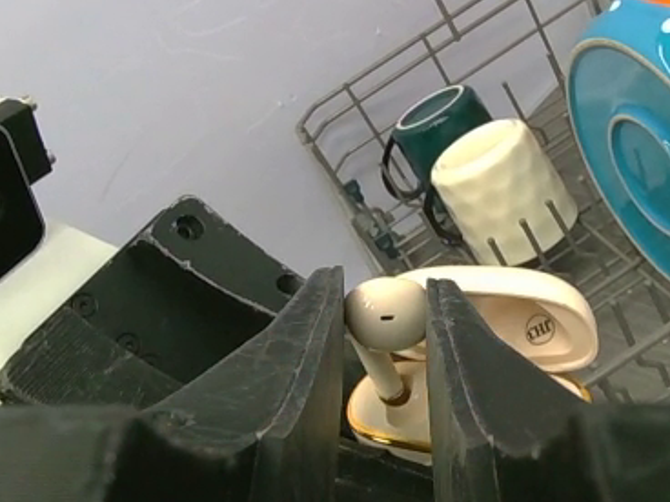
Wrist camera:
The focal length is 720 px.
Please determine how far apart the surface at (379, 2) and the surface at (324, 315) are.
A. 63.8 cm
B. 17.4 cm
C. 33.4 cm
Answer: A
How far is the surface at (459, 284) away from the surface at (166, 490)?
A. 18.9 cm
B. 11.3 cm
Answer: B
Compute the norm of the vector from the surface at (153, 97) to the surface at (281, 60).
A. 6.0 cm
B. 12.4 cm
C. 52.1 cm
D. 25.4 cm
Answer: B
